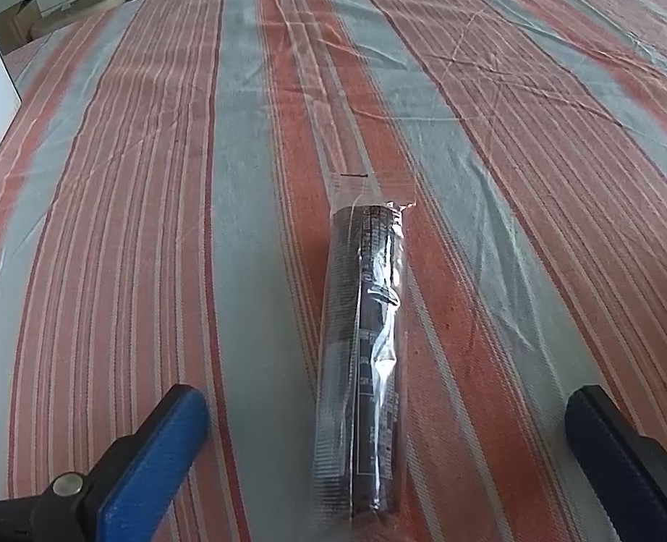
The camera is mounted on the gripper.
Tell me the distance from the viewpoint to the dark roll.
0.10m
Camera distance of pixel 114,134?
0.19m
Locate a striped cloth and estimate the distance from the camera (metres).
523,92, 0.18m
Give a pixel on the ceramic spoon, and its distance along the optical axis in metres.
No ceramic spoon in view, so I can't say.
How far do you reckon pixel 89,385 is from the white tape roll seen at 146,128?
I don't see the white tape roll anywhere in the frame.
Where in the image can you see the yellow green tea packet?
I don't see a yellow green tea packet.
